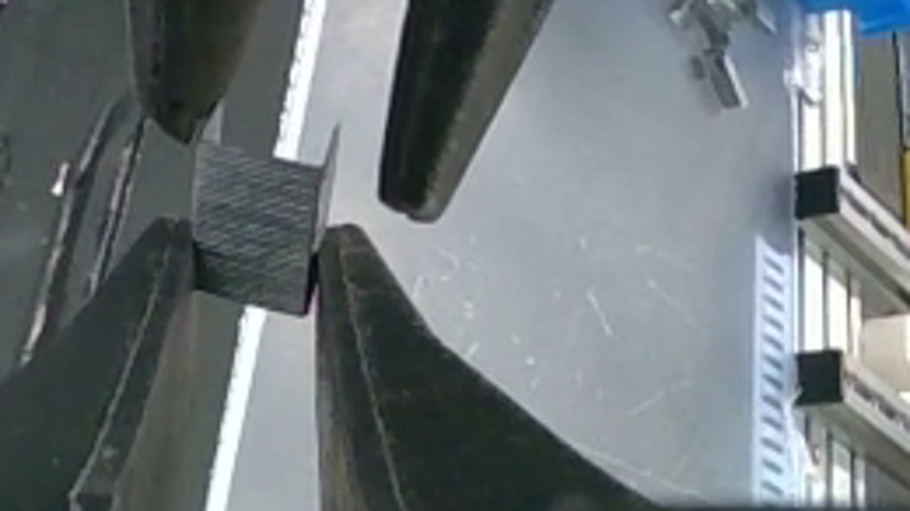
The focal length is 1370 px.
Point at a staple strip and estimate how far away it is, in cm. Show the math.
Pixel: (257, 218)
Opposite edges: (190, 221), (315, 240)
Size in pixels = √((315 - 190)² + (240 - 221)²) = 126 px
Real size ≈ 1.3 cm
Depth = focal length · real size / size in pixels = 1370 · 1.3 / 126 = 14.1 cm
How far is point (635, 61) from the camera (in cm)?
69.7
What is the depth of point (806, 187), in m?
0.79
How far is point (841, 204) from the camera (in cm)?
77.5
